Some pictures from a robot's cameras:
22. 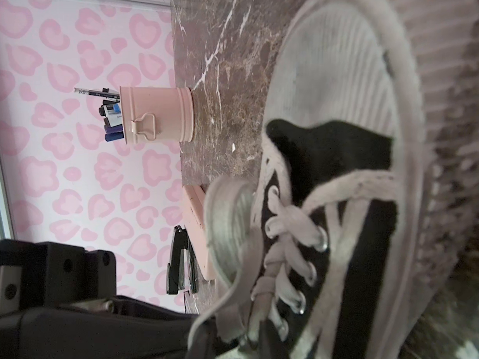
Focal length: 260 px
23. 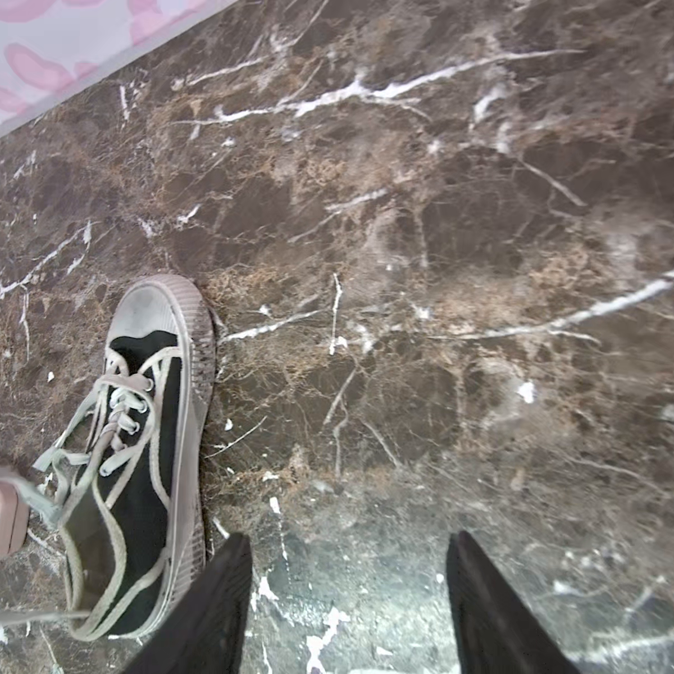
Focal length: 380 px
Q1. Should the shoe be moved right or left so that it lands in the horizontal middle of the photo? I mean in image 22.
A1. left

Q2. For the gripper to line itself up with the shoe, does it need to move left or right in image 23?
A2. left

